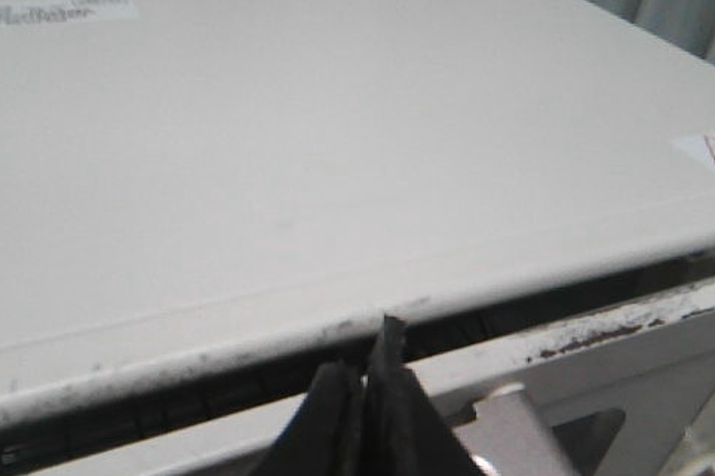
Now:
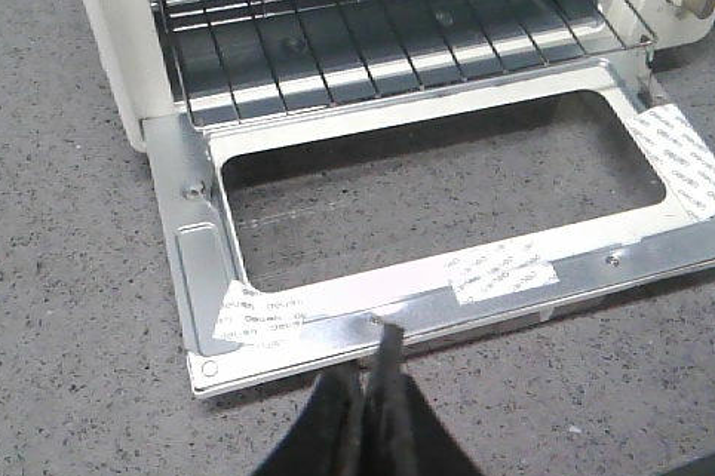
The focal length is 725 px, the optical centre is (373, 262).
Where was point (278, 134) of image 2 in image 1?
out of view
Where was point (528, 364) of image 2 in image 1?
out of view
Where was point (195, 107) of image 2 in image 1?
out of view
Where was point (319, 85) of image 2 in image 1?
out of view
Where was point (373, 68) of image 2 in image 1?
out of view
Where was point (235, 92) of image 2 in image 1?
out of view
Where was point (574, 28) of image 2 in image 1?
out of view
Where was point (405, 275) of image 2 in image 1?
out of view
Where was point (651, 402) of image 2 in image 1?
out of view
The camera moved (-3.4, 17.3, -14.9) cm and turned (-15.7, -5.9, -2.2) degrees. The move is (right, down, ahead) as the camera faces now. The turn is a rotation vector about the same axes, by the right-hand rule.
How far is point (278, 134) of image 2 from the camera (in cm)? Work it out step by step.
Match in image 1: out of view, so can't triangulate
Depth ≈ 38.5 cm
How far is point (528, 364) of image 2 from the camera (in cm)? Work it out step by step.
Match in image 1: out of view, so can't triangulate
Depth ≈ 35.2 cm
